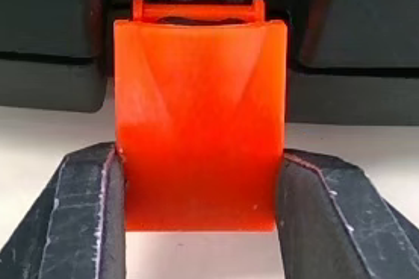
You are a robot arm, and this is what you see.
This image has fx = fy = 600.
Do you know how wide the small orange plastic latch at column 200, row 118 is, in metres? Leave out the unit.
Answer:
0.028
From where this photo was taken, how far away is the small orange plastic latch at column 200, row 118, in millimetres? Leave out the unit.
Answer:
96
